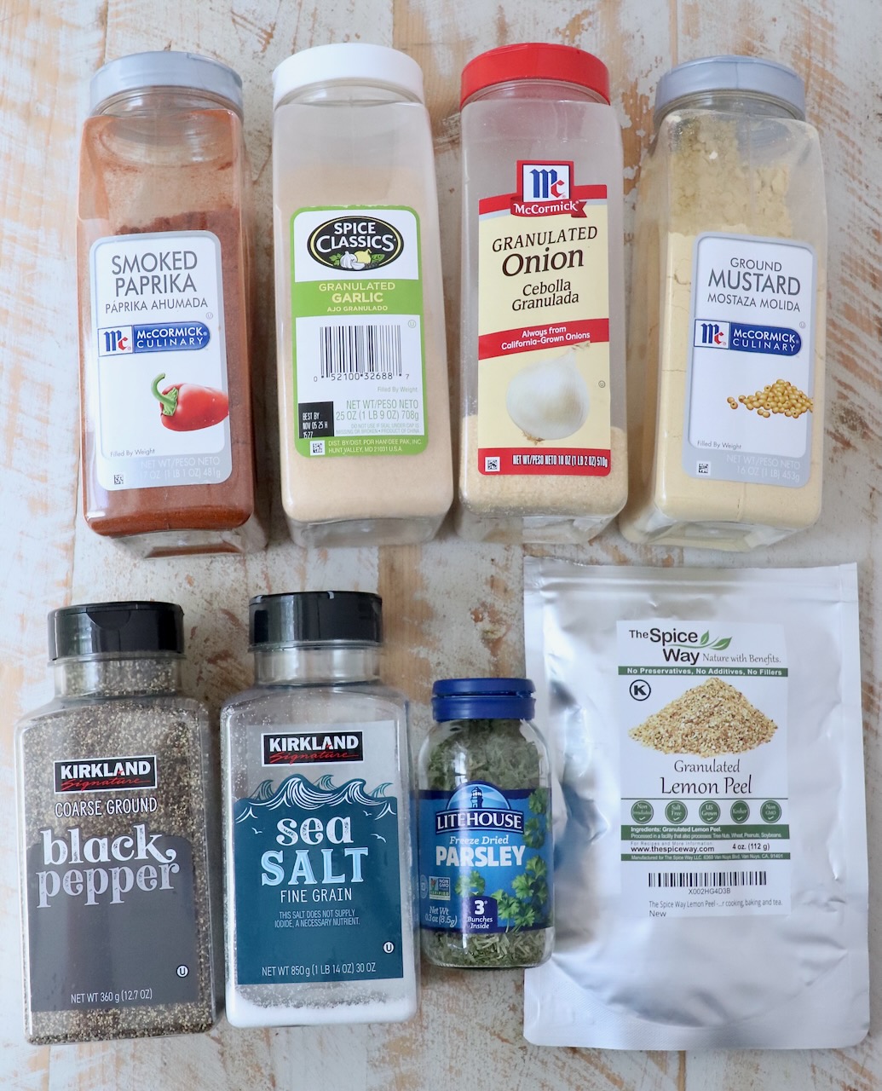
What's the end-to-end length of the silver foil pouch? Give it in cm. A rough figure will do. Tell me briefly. From one end to the other, the silver foil pouch is roughly 22 cm.
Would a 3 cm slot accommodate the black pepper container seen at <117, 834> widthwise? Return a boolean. False
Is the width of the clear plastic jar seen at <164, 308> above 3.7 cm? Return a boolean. True
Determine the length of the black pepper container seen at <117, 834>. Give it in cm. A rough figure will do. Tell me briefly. At its longest, the black pepper container seen at <117, 834> measures roughly 18 cm.
